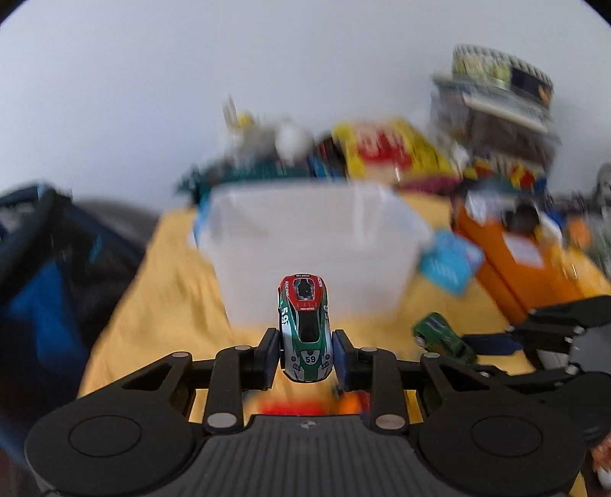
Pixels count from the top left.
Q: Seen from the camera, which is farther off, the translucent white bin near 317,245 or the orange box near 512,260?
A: the orange box
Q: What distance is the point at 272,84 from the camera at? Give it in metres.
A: approximately 0.636 metres
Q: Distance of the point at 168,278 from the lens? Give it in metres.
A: approximately 0.409 metres
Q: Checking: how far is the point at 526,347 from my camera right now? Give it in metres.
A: approximately 0.159 metres
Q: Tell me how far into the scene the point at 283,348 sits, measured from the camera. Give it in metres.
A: approximately 0.137 metres
